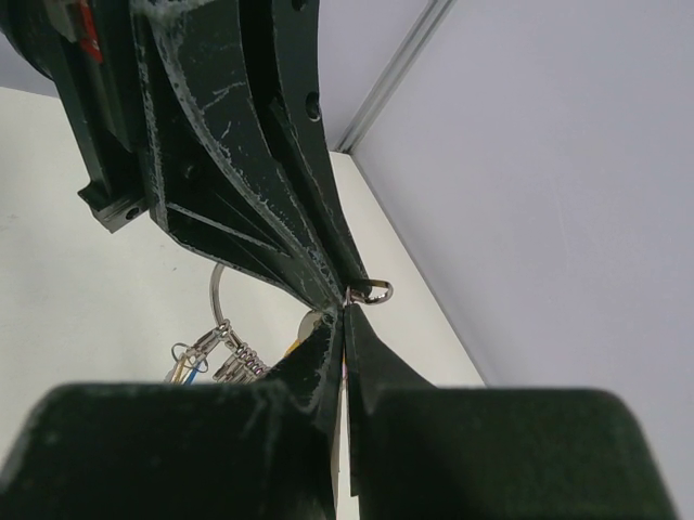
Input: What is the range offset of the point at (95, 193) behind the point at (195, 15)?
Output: 5.7 cm
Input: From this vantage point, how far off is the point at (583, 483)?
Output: 3.0 cm
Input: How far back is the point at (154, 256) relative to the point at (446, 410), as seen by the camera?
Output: 45.9 cm
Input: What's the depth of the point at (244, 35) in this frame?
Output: 12.5 cm
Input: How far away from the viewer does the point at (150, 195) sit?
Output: 15.2 cm
